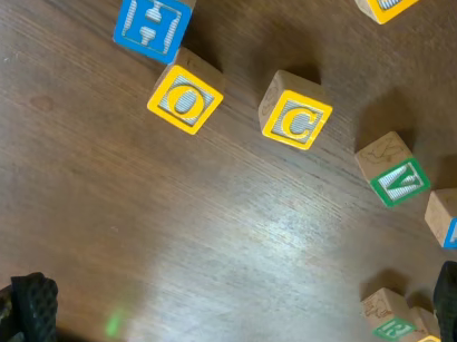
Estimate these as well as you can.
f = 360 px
* **axial distance tip to the wooden cube at x=391, y=168 (centimetres):** 12
* **axial distance tip to the green-faced cube at x=386, y=312 (centimetres):** 16
* **the wooden cube at x=391, y=168 left-right relation to gripper:** right
* **the green-faced cube at x=386, y=312 lateral side:** right
